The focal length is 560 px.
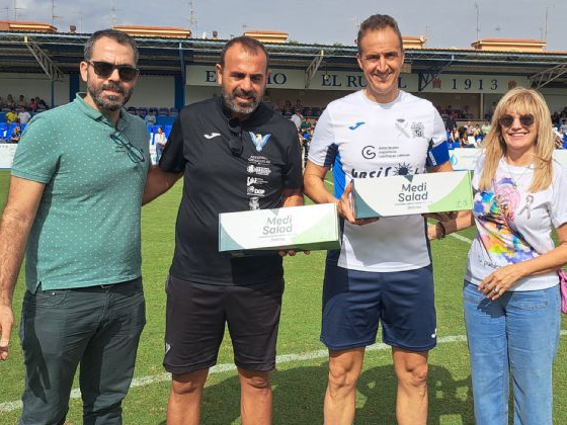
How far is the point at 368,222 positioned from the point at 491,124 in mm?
768

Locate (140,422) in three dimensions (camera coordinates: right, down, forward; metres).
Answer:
(-0.89, 1.30, 3.50)

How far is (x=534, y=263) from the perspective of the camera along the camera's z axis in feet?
8.28

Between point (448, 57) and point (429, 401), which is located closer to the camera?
point (429, 401)

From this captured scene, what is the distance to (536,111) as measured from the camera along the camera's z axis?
8.39 ft

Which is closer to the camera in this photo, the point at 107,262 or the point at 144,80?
the point at 107,262

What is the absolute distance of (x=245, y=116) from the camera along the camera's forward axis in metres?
2.75

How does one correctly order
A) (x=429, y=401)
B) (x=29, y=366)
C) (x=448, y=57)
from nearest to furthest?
(x=29, y=366)
(x=429, y=401)
(x=448, y=57)

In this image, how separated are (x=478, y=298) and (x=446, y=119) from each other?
33957 millimetres

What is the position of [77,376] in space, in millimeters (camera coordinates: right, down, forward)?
(-1497, 1196, 4108)

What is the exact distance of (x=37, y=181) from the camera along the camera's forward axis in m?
2.34

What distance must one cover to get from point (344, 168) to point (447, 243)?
22.2 ft

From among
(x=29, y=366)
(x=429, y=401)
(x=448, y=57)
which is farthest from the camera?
(x=448, y=57)

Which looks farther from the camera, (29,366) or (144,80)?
(144,80)

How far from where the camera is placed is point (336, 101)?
290cm

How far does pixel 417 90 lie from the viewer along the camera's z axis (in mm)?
36715

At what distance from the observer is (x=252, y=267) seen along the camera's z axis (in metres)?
2.76

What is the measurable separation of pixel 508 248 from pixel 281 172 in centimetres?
114

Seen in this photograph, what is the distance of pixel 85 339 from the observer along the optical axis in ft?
8.24

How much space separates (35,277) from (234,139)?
1.08 m

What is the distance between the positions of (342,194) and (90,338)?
136cm

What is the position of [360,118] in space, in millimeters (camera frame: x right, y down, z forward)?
(390, -471, 2843)

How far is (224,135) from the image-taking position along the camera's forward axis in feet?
8.99
